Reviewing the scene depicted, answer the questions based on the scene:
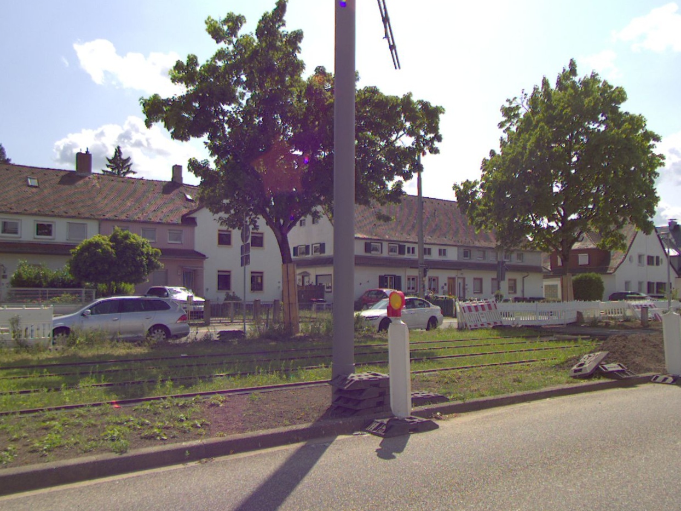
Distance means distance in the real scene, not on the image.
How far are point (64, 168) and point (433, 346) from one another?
29025 millimetres

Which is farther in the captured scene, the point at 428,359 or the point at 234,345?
the point at 234,345

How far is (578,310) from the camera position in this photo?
27.9m

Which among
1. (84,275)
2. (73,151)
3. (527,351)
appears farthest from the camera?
(73,151)

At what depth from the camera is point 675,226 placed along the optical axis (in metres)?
75.7

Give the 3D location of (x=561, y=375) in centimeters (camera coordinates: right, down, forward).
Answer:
(363, 193, 941)

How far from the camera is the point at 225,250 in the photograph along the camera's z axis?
117ft

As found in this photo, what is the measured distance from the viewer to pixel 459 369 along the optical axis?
10.3m

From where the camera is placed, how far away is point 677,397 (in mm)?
8050

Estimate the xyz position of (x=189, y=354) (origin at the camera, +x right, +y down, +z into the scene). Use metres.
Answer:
(-3.41, 2.14, 11.80)

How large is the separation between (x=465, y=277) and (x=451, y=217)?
6.25m

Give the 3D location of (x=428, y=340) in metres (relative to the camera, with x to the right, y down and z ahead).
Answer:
(2.56, 2.43, 16.31)

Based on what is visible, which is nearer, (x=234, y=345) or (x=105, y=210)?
(x=234, y=345)

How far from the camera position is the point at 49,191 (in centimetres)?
3067

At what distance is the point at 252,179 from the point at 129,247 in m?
9.72

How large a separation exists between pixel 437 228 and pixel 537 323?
27.3 m

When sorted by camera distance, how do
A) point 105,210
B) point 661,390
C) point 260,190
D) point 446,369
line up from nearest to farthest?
point 661,390 < point 446,369 < point 260,190 < point 105,210

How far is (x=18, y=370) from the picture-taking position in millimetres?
9160

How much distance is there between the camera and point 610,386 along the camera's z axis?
9.09 meters

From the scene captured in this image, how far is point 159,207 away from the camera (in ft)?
112

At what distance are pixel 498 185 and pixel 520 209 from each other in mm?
2928

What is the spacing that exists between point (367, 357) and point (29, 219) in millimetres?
24718

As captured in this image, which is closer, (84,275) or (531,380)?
(531,380)
